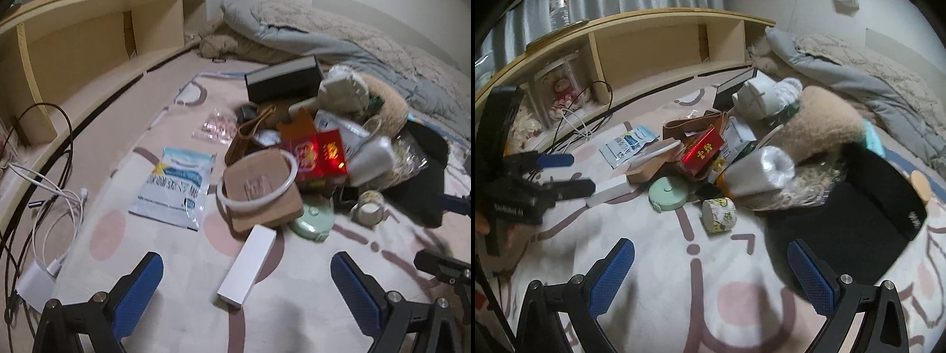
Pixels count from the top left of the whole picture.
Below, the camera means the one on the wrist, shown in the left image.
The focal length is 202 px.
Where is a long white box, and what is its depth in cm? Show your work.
Location: (247, 268)
Opposite edges: (235, 258), (260, 272)
Apparent size = sqrt((260 - 235)^2 + (272 - 258)^2) = 29 px
Actual size ≈ 2.0 cm
Depth = focal length * actual size / apparent size = 202 * 2.0 / 29 = 13.9 cm
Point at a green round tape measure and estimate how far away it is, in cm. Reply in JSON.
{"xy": [313, 223], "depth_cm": 17.9}
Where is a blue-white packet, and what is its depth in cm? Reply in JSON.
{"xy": [177, 185], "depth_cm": 18.7}
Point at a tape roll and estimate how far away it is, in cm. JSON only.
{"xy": [370, 206], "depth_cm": 18.3}
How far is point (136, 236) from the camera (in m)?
0.15
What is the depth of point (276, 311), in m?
0.13
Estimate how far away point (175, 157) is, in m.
0.21
